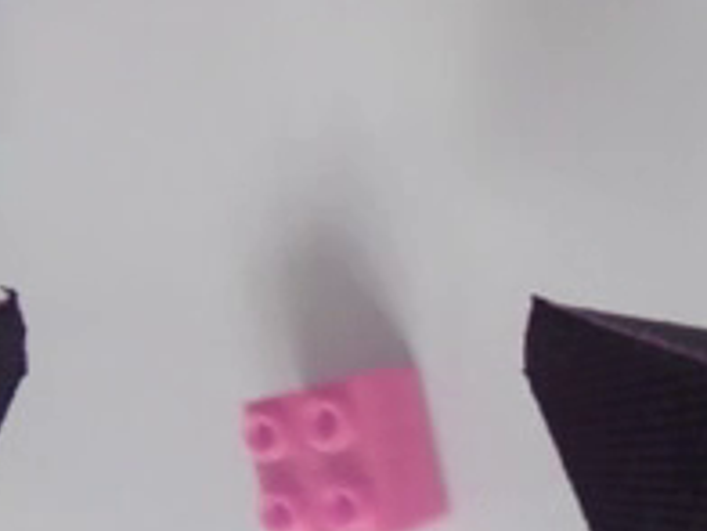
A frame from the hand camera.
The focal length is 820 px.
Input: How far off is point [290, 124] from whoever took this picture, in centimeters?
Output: 18.5
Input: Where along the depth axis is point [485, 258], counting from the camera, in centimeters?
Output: 15.4
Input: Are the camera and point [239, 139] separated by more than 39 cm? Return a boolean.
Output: False
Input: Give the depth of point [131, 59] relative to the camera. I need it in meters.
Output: 0.223
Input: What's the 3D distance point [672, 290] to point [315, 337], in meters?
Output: 0.078
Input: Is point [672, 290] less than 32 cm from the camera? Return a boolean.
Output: True
